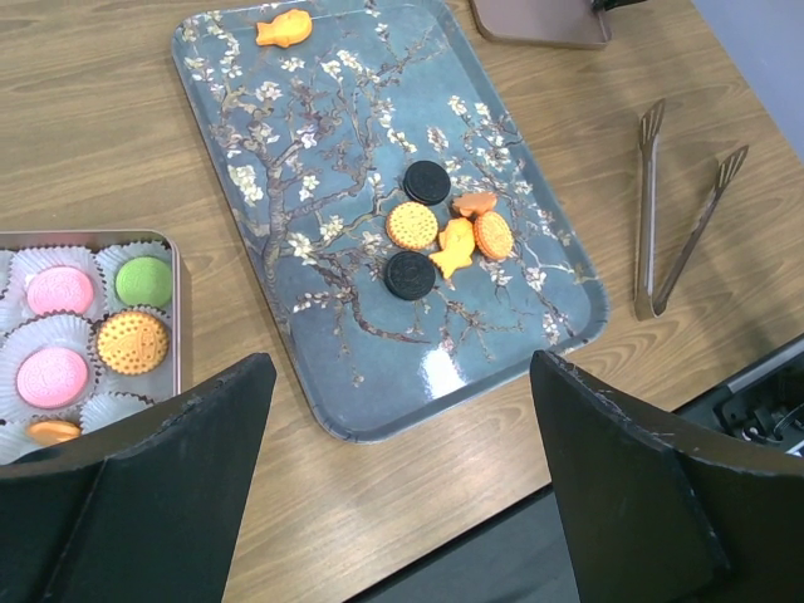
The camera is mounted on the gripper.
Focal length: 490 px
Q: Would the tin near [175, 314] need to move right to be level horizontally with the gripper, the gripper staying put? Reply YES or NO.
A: YES
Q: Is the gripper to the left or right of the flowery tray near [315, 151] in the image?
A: right
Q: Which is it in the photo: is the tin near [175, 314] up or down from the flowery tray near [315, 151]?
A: down
